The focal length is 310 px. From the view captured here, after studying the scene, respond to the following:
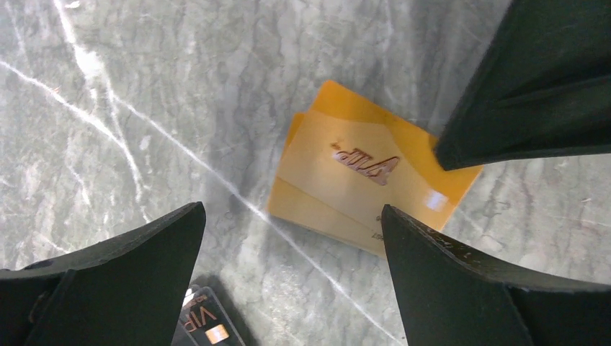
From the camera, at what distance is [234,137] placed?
0.550ft

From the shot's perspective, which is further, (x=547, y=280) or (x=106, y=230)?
(x=106, y=230)

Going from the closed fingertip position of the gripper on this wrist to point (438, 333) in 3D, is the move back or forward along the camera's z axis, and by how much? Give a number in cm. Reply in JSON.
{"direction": "back", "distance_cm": 6.3}

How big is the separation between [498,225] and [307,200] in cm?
9.9

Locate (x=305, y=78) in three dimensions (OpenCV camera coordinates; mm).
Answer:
(0, -50, 161)

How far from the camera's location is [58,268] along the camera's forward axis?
0.233 feet

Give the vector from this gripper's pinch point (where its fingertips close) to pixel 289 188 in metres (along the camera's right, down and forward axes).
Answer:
(-0.002, -0.010, 0.010)

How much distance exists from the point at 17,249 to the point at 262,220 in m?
0.155

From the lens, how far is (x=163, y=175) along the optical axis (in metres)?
0.174

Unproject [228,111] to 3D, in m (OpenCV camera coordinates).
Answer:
(-0.041, -0.034, 0.167)

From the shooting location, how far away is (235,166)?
0.556 ft

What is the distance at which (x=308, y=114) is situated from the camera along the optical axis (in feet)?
0.504

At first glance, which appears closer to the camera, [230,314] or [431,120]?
[431,120]

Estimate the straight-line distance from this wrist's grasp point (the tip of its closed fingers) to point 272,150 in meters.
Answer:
0.037

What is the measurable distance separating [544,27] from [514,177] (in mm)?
82

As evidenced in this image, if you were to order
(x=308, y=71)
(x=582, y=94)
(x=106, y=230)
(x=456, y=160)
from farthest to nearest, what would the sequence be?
(x=106, y=230), (x=308, y=71), (x=456, y=160), (x=582, y=94)

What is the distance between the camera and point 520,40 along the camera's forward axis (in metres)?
0.101

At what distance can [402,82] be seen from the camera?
0.511 ft

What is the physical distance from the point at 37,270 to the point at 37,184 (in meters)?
0.151

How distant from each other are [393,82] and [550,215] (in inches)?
4.10

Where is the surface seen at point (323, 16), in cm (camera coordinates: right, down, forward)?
(1.0, -8.0, 15.6)

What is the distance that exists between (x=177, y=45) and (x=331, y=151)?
0.328 feet

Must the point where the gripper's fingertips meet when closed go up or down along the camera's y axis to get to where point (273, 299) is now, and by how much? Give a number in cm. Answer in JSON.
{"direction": "down", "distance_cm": 5.3}

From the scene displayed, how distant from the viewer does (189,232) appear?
13.1cm

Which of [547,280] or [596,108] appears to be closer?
[547,280]

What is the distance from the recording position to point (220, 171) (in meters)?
0.171

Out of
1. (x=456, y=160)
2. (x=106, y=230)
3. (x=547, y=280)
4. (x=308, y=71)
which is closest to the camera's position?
(x=547, y=280)
